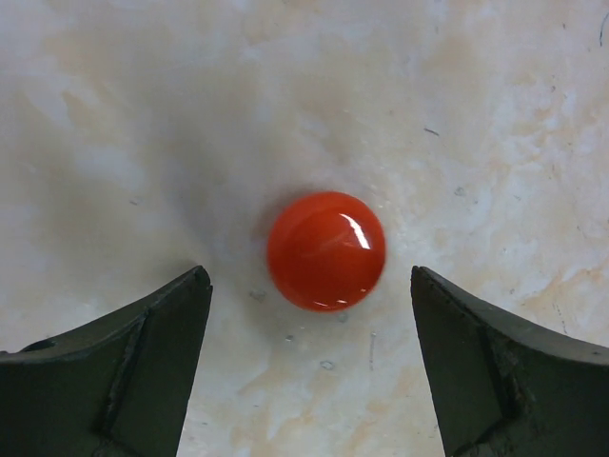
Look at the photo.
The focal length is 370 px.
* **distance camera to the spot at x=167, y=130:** 5.7 in.
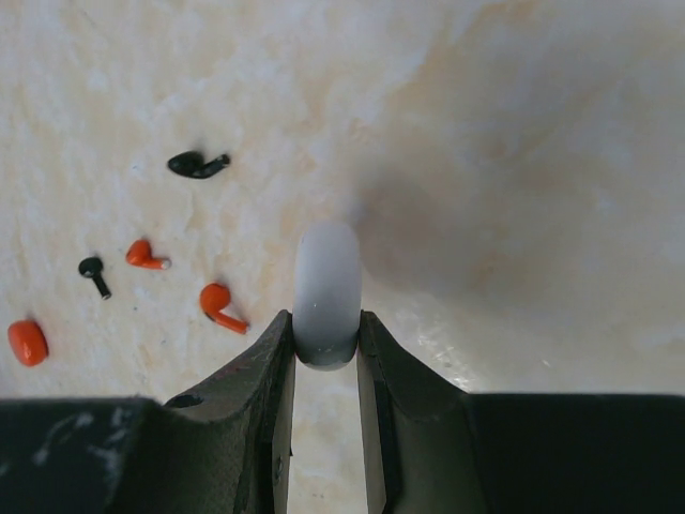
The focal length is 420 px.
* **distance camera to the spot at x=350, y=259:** 4.8 in.
